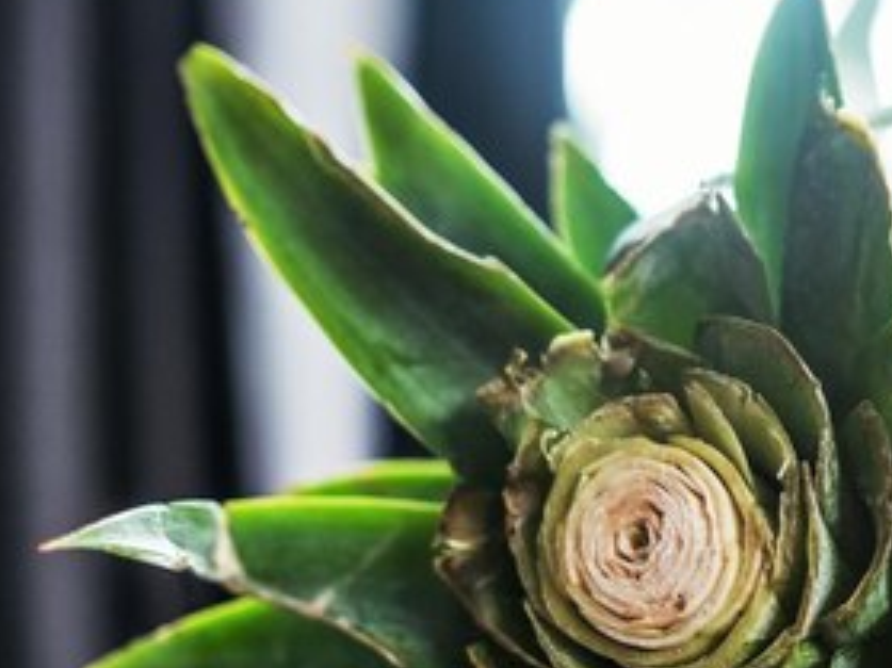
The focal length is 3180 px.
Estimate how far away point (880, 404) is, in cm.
45.0
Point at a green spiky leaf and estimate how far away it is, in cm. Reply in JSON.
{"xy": [369, 266], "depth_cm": 47.1}
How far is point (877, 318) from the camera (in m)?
0.453
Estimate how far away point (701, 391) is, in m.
0.448
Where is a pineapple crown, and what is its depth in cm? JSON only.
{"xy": [743, 576], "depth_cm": 44.2}
